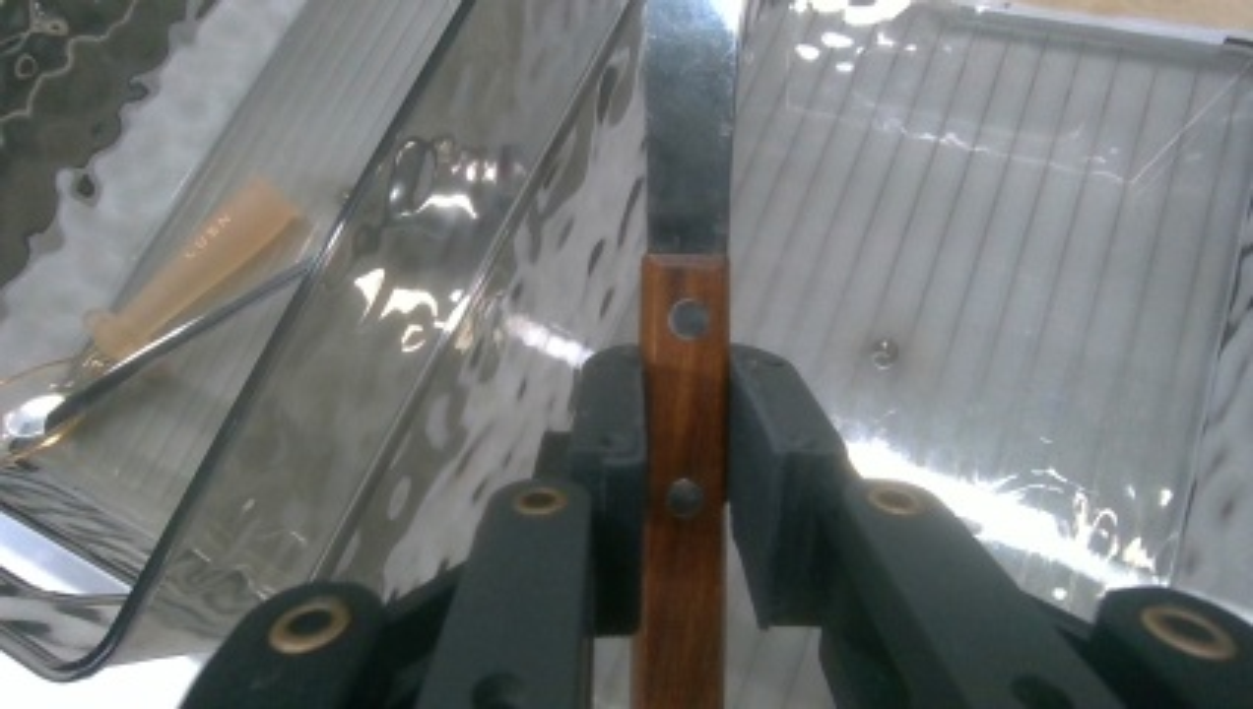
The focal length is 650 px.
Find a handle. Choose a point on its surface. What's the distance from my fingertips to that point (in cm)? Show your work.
Where the fingertips would meet: pixel (676, 392), depth ≈ 11.2 cm
Handle: pixel (246, 225), depth ≈ 21.7 cm
Ahead = object depth - fingertip depth = 21.7 - 11.2 = 10.5 cm
Right of the fingertips ≈ -13.8 cm
Down from the fingertips ≈ -5.1 cm
Straight-line distance = √(ahead² + right² + down²) = √(10.5² + (-13.8)² + (-5.1)²) = 18.1 cm
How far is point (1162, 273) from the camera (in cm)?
17.1
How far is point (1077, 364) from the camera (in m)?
0.168
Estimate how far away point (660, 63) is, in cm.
8.1
